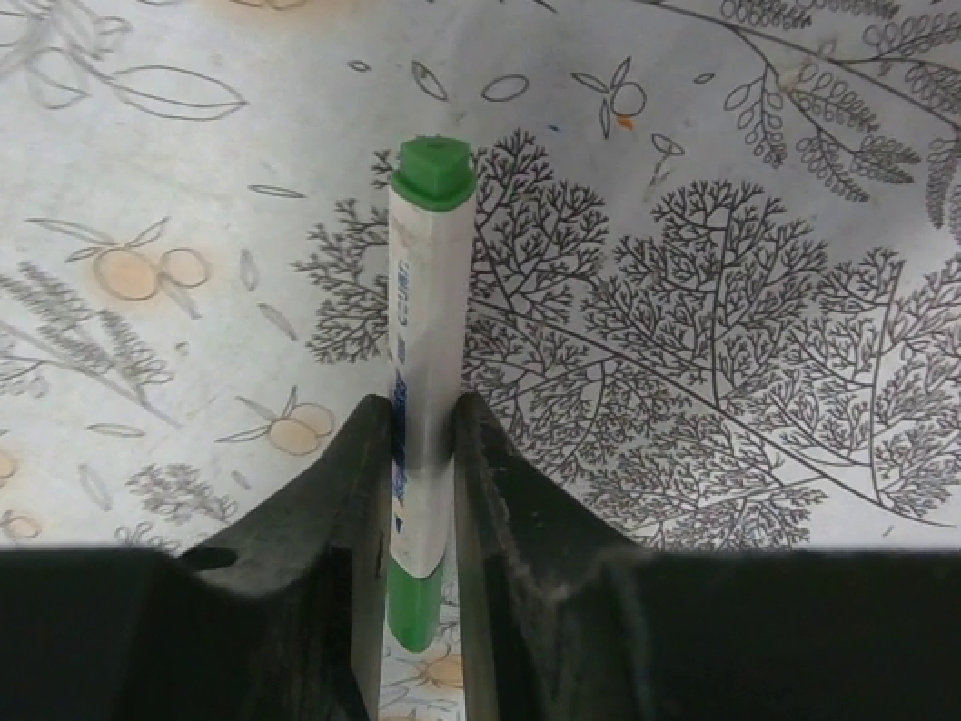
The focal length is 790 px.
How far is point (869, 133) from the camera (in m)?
0.131
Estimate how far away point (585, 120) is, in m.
0.129
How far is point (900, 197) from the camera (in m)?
0.137
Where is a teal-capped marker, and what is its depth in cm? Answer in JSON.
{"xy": [433, 186], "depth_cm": 11.0}
